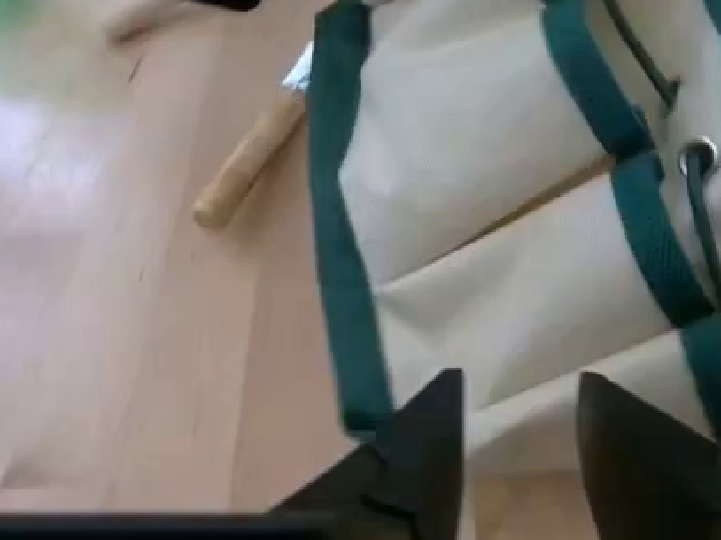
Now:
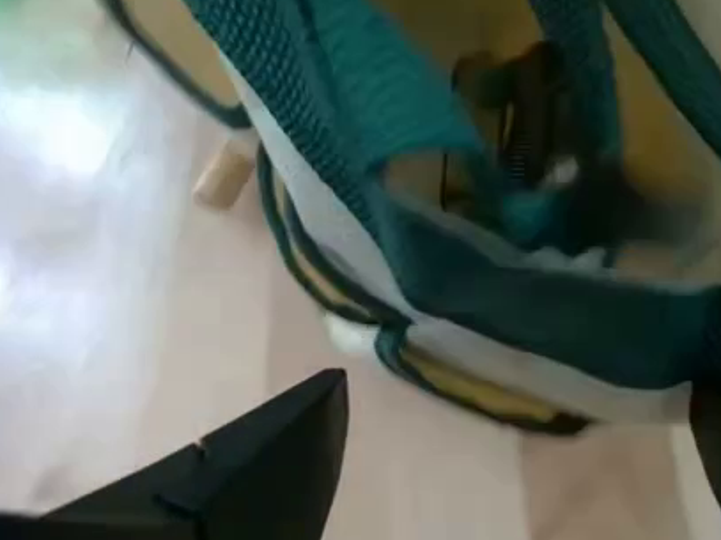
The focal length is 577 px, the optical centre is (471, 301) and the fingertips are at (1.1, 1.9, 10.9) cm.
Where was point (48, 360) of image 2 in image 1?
[20, 356]
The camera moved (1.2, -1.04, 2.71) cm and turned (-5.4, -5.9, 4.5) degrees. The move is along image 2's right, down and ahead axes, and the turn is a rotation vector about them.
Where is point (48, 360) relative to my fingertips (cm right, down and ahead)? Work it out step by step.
In image 1: (20, 356)
Lens distortion: small
Without the rotation = (20, 356) rotated by (5.4, 5.9, -4.5) degrees = (115, 330)
Parallax in x = 115 − 48 = 67 px
Pixels from centre = 115 − 471 = -356 px
Depth = (focal length × move right − pixels from centre × move ahead) ÷ parallax = (577 × 1.2 − (-356) × 2.71) ÷ 67 = (692.4 − (-964.76)) ÷ 67 = 1657.16 ÷ 67 = 24.7 cm
Right of the camera ≈ -18.3 cm
Down from the camera ≈ 2.6 cm
From the fingertips = (right, down, depth) − fingertips = (-18.3, 2.6, 24.7) − (1.1, 1.9, 10.9) = (-19.4, 0.7, 13.8) cm
If I closed now, would that point be between the fingertips? no
